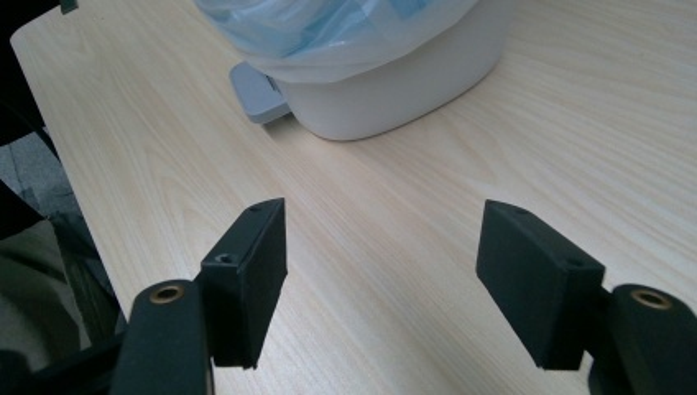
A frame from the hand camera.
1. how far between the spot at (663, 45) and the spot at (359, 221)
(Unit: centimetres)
That's roughly 25.0cm.
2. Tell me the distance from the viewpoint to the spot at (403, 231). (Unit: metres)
Roughly 0.222m.
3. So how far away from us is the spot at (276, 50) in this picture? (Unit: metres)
It's 0.180m away.
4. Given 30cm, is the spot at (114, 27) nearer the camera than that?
No.
